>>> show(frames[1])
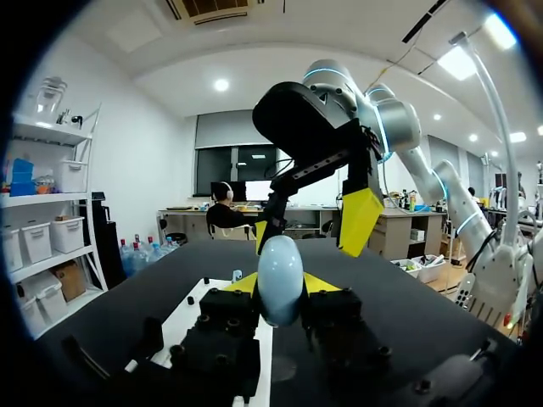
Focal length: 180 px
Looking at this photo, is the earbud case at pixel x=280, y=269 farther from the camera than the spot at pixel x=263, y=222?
no
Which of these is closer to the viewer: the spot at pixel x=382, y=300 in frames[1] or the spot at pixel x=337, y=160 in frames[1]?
the spot at pixel x=337, y=160 in frames[1]
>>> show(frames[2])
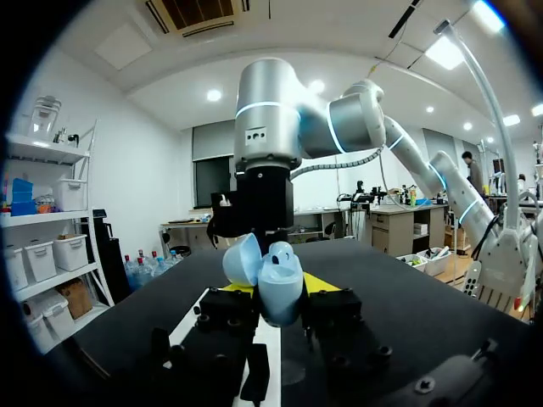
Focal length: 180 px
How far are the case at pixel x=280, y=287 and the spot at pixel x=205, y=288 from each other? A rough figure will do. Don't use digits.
thirty-five centimetres
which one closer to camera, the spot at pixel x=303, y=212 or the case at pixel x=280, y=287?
the case at pixel x=280, y=287
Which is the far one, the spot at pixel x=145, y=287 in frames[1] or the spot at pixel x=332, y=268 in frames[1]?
the spot at pixel x=332, y=268 in frames[1]
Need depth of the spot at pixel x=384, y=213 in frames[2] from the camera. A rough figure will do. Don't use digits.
one hundred fifty-eight centimetres
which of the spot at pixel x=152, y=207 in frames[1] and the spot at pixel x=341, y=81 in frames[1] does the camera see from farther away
the spot at pixel x=152, y=207 in frames[1]
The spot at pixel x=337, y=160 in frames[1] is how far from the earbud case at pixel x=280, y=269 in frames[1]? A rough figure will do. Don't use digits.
twelve centimetres
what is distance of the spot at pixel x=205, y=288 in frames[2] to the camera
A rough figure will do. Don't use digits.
thirty-five centimetres
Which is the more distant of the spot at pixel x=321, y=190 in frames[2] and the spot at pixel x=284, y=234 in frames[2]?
the spot at pixel x=321, y=190 in frames[2]
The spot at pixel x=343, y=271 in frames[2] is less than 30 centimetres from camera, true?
no
